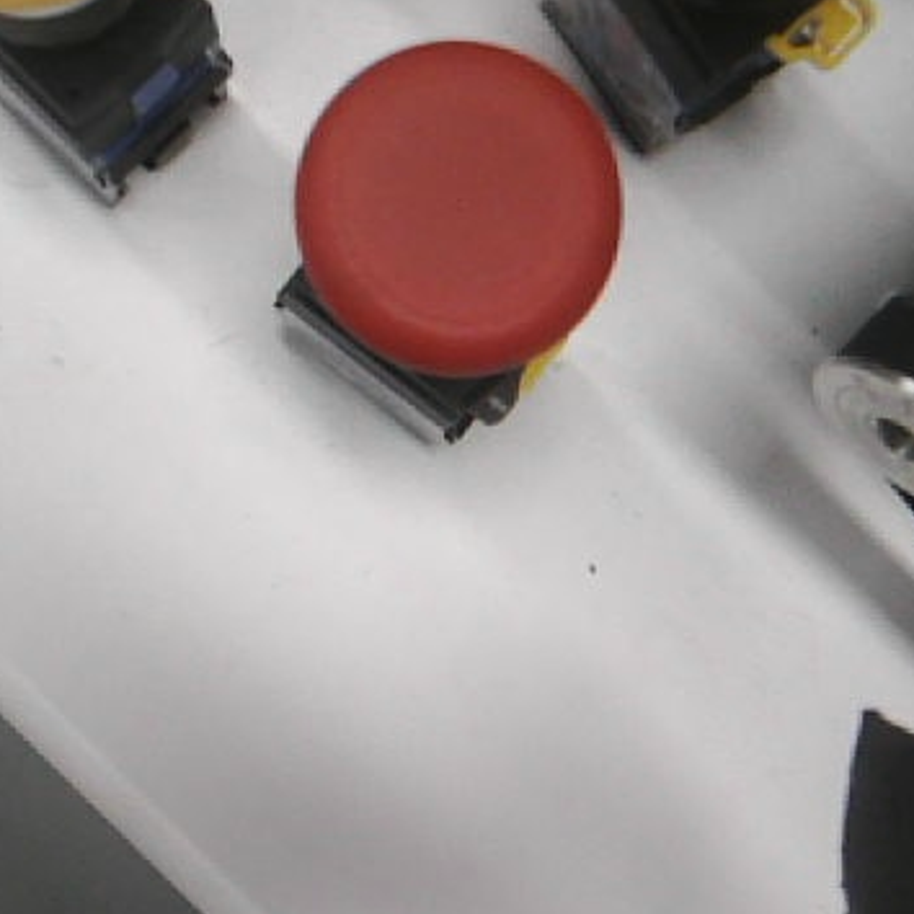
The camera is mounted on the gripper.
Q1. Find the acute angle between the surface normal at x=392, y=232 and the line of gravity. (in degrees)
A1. 2°.

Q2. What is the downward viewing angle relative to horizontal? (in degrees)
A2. 81°.

